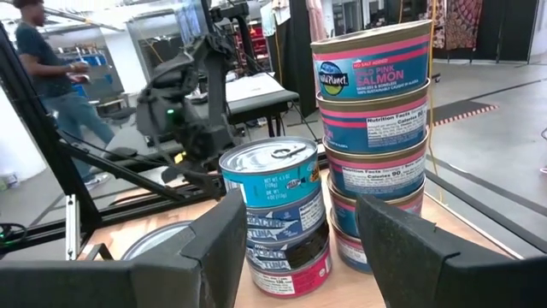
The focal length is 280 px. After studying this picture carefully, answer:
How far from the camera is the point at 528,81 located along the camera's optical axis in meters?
3.970

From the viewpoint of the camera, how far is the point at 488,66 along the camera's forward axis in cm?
514.1

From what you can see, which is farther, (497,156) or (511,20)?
(511,20)

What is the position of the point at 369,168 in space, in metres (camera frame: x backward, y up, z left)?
(-0.214, -0.010, -0.072)

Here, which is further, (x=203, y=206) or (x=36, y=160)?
(x=36, y=160)

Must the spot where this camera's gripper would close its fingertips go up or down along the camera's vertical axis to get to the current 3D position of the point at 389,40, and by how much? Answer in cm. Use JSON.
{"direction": "up", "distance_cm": 9.1}

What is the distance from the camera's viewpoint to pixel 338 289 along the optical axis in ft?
0.836

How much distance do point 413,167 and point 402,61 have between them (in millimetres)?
83

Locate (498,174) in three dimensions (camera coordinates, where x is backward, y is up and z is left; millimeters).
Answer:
(-2151, -146, -1748)

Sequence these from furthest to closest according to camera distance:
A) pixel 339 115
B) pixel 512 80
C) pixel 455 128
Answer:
1. pixel 512 80
2. pixel 455 128
3. pixel 339 115

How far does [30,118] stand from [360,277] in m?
0.703

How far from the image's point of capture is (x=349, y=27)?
526.8cm

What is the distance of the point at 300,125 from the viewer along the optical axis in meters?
3.674

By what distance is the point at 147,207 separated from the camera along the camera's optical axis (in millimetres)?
725

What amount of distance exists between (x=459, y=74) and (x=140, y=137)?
5596 millimetres

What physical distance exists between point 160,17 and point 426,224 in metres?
5.736

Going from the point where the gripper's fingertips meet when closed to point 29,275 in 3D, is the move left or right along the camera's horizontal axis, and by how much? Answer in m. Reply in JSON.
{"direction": "left", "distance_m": 0.042}

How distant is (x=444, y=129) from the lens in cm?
305.3

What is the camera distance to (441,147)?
270.7 centimetres

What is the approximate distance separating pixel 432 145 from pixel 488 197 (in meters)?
0.911

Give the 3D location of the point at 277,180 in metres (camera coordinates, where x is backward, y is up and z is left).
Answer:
(-0.210, -0.019, 0.000)

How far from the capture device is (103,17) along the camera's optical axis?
4709mm

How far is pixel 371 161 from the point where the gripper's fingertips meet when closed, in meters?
0.119

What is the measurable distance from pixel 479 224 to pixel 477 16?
262.01 inches

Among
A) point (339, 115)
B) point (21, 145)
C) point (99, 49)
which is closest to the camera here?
point (339, 115)

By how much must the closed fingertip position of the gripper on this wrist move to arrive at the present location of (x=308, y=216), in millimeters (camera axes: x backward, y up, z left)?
(-117, -31, -15)

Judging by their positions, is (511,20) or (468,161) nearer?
(468,161)
